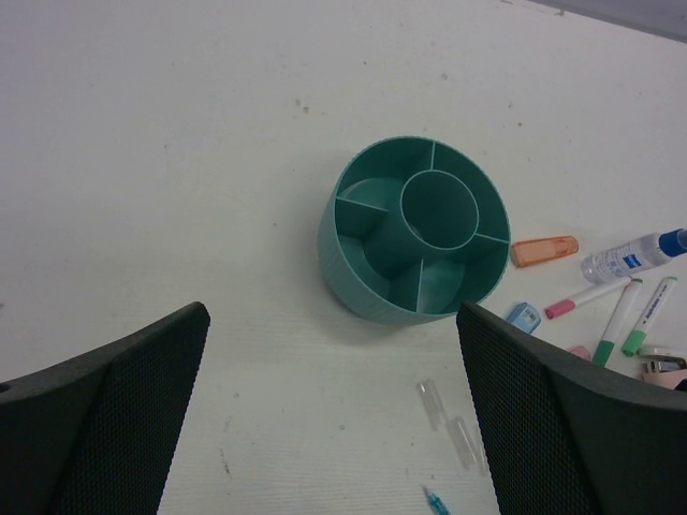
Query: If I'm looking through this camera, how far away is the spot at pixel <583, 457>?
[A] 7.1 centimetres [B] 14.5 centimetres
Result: [A] 7.1 centimetres
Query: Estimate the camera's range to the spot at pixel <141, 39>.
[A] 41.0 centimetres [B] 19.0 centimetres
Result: [A] 41.0 centimetres
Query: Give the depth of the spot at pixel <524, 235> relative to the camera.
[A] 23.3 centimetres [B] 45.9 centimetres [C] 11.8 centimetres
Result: [B] 45.9 centimetres
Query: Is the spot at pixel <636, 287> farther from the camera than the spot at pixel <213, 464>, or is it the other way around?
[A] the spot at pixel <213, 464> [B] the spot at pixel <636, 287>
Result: [B] the spot at pixel <636, 287>
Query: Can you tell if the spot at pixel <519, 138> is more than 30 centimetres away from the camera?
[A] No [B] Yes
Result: [B] Yes
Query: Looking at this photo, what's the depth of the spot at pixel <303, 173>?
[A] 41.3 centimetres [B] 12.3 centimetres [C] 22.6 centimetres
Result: [A] 41.3 centimetres
